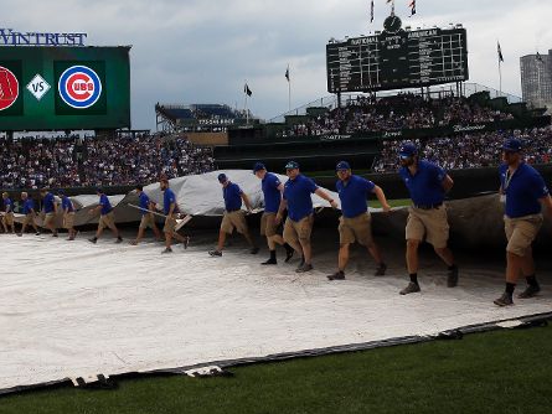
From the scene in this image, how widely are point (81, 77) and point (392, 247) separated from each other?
1423 inches

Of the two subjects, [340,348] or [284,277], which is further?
[284,277]

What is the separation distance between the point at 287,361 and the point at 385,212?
169 inches

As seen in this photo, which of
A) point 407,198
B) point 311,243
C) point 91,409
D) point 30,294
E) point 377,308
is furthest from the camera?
point 407,198

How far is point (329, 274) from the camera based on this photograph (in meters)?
9.23

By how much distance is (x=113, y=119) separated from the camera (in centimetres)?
4333

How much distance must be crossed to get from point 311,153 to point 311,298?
4458cm

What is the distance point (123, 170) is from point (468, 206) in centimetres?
3962

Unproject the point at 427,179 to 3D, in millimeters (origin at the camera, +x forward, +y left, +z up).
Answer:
(7952, -1643, 309)

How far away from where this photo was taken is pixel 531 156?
4126 centimetres

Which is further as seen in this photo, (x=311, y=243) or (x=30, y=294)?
(x=311, y=243)

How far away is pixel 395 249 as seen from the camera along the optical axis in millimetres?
9551

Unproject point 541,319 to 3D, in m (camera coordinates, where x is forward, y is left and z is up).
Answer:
(5.81, -2.07, -0.88)

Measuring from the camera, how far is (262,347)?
5.31 metres

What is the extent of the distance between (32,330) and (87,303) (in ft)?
4.68

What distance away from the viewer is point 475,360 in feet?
15.4

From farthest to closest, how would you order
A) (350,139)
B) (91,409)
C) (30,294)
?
(350,139) → (30,294) → (91,409)

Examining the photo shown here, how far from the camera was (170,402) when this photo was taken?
397cm

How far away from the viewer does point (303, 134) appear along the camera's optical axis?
2069 inches

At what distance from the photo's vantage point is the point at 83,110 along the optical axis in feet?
139

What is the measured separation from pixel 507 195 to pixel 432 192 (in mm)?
1050

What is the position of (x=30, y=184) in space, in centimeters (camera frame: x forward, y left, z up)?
(4210, 1503, 140)

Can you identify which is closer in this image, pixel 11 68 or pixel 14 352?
pixel 14 352
